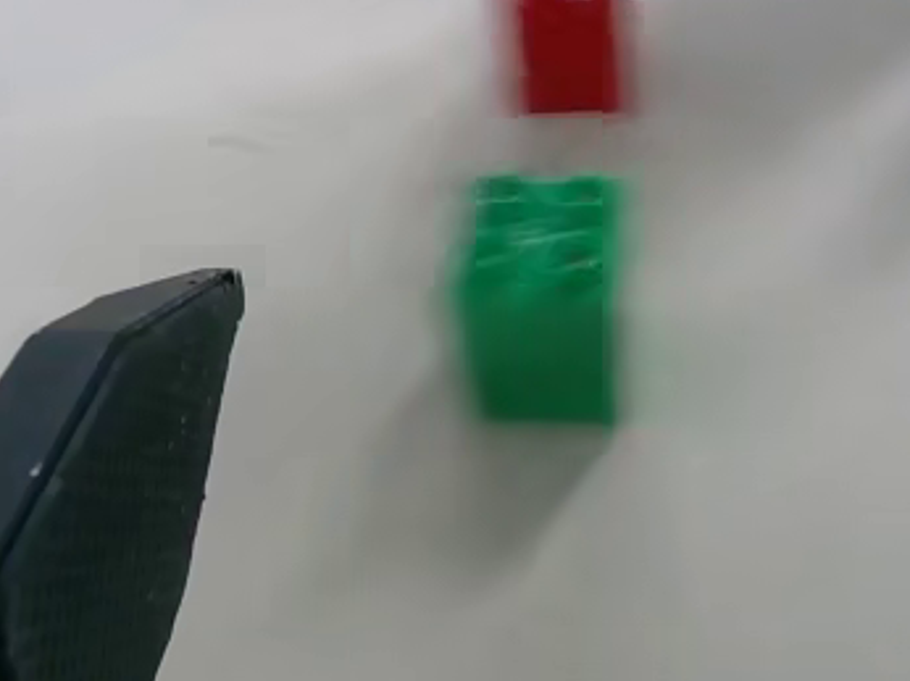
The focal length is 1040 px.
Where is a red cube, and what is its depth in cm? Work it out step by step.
Location: (566, 14)
Edges: (506, 14), (632, 14)
Apparent size = 632 - 506 = 126 px
Real size: about 3.2 cm
Distance from the camera = focal length * real size / apparent size = 1040 * 3.2 / 126 = 26.4 cm
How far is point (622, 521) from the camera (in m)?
0.191
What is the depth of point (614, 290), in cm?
18.6
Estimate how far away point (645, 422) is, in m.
0.206
